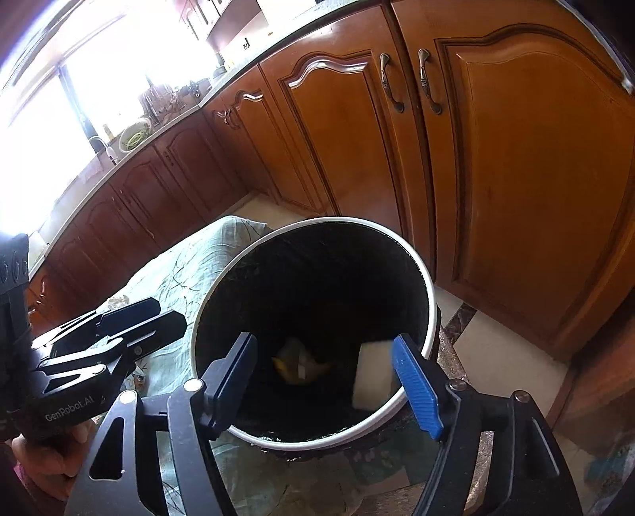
What depth would a depth sensor at the camera report for the surface at 462,439, in inches? ~1.9 inches
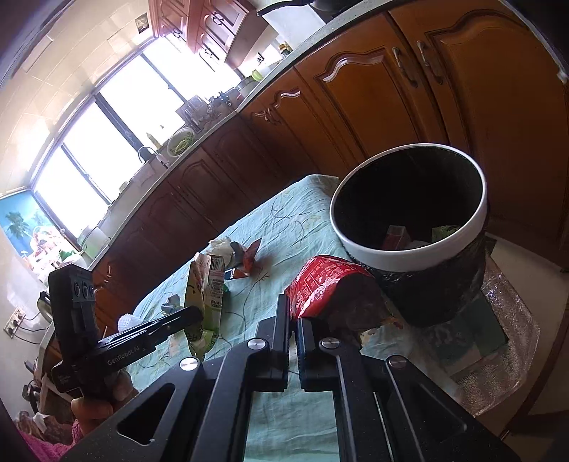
What depth would a depth sensor at the camera report for the surface at 295,236, in inches? ~13.6 inches
